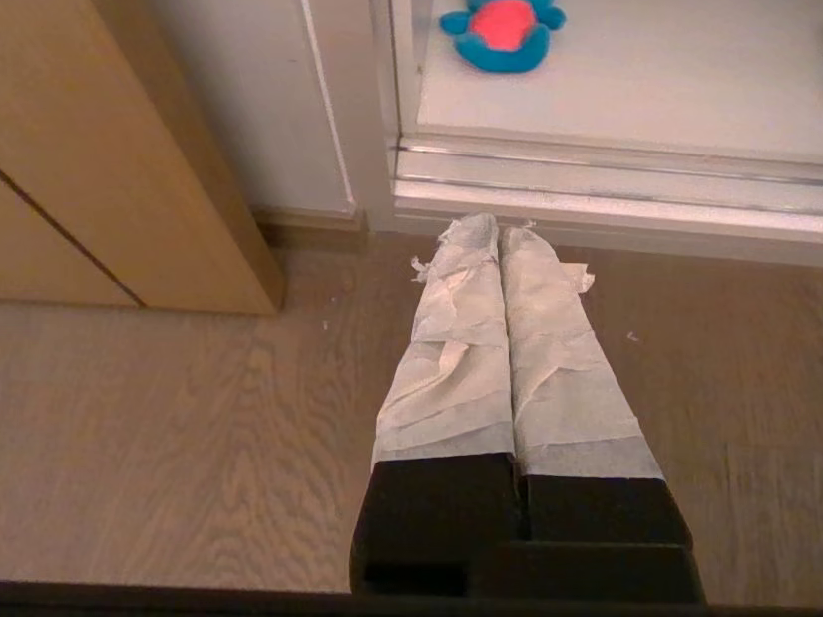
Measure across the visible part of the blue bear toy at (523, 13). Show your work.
Actual span ≈ 12.2 cm
Edges: (466, 3), (564, 21)
Span in pixels = √((564 - 466)² + (21 - 3)²) = 100 px
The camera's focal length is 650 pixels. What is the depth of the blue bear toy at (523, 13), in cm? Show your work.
Distance = focal length × actual span / span in pixels = 650 × 12.2 / 100 = 79.3 cm
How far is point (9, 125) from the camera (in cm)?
42.9
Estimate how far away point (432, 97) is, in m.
0.78
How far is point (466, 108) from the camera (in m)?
0.77
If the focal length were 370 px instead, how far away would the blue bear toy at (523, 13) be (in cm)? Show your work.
Distance = focal length × actual span / span in pixels = 370 × 12.2 / 100 = 45.1 cm
